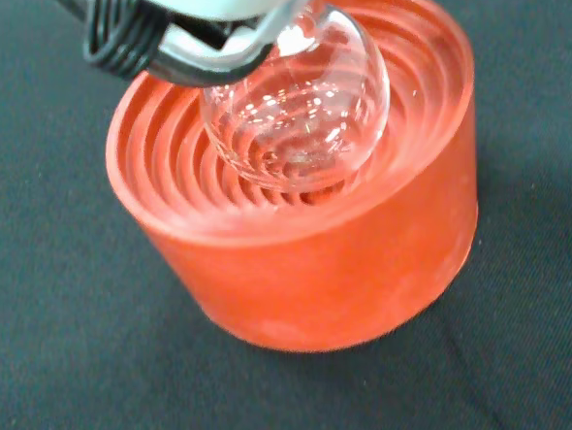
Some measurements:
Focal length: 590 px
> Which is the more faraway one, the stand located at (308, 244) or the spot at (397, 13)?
The spot at (397, 13)
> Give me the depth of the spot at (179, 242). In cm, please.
13.2 centimeters
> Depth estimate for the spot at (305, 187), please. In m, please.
0.150 meters
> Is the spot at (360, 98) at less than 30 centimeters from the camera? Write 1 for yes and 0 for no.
1
